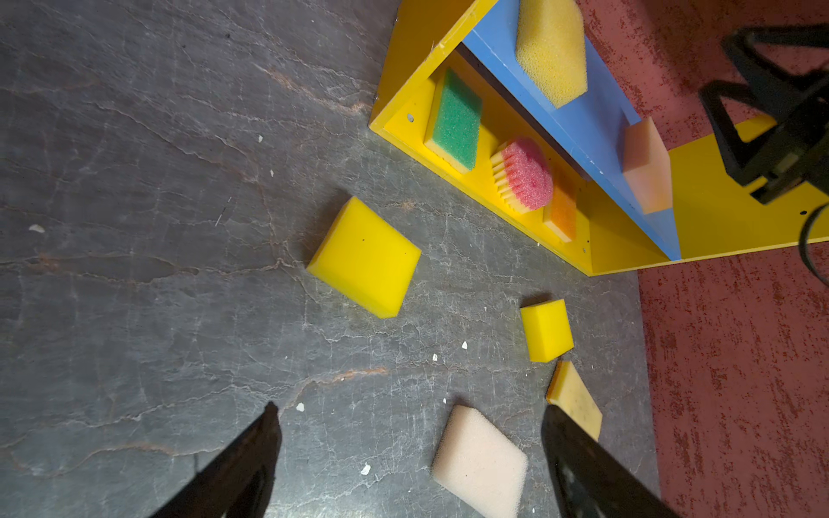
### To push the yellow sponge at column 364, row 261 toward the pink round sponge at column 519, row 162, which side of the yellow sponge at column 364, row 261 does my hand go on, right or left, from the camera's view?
left

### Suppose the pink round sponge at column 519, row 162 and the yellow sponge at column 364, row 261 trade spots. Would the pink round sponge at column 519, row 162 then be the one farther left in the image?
yes

